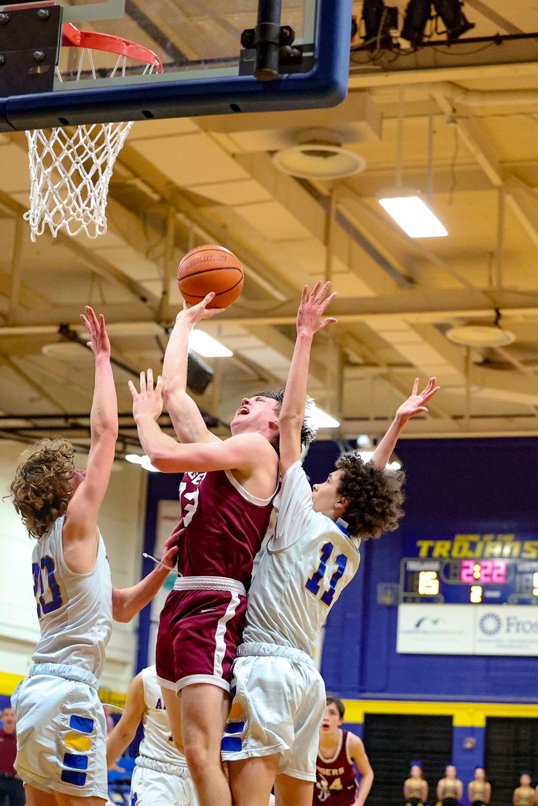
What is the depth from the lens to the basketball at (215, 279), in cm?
480.9
